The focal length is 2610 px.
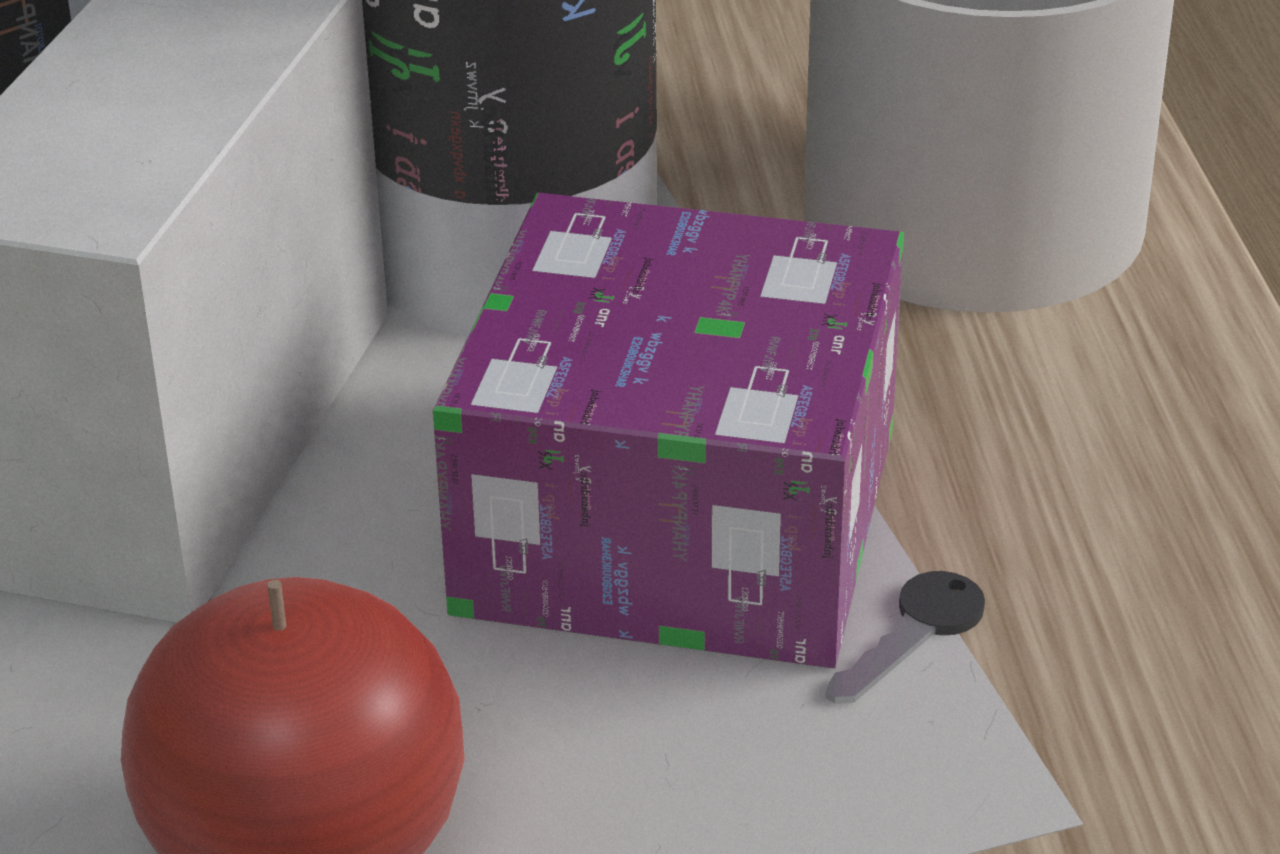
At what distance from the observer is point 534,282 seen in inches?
22.79

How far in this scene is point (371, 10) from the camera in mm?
623

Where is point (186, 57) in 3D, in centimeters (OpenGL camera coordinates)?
(-10.1, 8.3, -58.4)

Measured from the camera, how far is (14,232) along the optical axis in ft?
1.726

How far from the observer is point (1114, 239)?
67.3 cm

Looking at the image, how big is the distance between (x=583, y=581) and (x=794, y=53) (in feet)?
0.888

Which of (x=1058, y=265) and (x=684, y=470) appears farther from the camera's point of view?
(x=1058, y=265)

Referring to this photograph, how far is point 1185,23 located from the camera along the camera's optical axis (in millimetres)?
2582

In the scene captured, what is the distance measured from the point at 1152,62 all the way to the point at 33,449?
0.289m

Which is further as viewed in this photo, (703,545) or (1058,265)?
(1058,265)

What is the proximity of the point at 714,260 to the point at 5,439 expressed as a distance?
0.524ft

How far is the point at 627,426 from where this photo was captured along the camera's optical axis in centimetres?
53.6

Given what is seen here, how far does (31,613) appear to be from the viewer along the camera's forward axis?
57.9 cm

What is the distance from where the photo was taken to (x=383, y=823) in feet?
1.567

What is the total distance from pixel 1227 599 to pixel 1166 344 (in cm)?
9.9

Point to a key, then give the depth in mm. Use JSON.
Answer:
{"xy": [919, 622], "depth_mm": 569}

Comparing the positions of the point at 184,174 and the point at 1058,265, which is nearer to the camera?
the point at 184,174

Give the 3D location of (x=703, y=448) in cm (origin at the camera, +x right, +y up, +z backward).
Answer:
(1.3, -0.4, -53.2)
